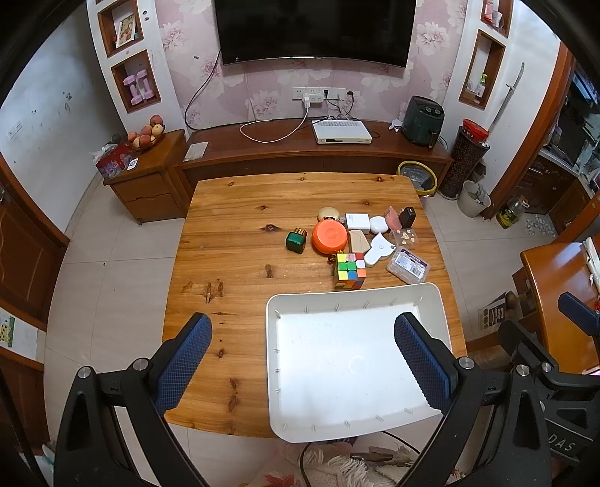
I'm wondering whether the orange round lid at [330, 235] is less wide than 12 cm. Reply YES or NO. YES.
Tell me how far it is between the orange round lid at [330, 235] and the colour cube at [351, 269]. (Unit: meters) 0.091
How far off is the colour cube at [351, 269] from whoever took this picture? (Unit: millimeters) 420
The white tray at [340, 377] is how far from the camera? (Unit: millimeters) 366
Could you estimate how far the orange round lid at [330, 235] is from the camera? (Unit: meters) 0.474
